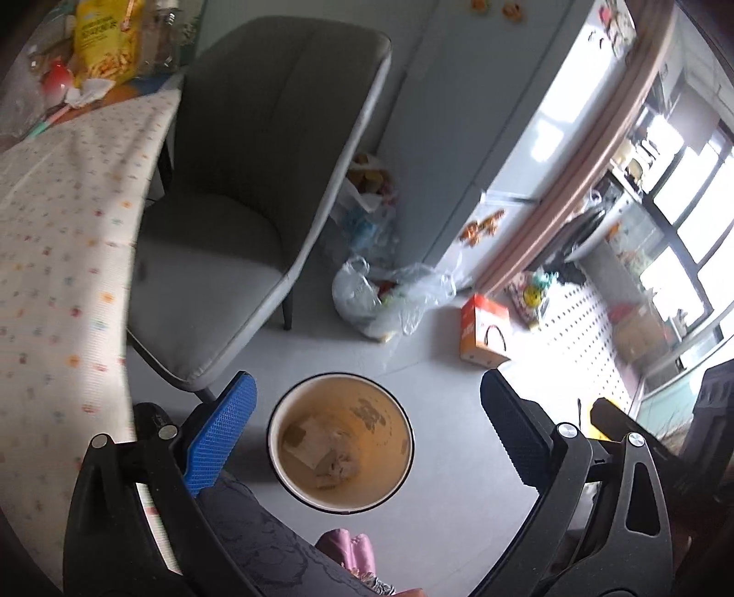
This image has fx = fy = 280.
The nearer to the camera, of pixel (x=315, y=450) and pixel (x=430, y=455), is pixel (x=315, y=450).
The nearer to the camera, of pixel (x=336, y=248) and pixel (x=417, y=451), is pixel (x=417, y=451).
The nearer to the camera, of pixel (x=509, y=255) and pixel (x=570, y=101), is pixel (x=570, y=101).
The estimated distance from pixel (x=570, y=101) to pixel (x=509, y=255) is 725 mm.
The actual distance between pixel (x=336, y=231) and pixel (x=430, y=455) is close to 856 mm.
